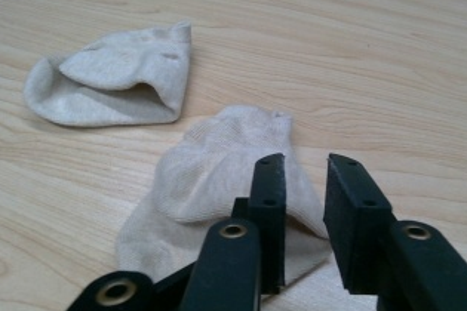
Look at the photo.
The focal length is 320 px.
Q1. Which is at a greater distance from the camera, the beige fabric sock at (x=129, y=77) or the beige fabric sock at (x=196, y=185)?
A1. the beige fabric sock at (x=129, y=77)

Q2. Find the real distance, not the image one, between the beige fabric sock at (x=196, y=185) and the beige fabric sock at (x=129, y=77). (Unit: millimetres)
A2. 84 mm

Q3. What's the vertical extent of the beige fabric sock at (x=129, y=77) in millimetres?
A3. 25 mm

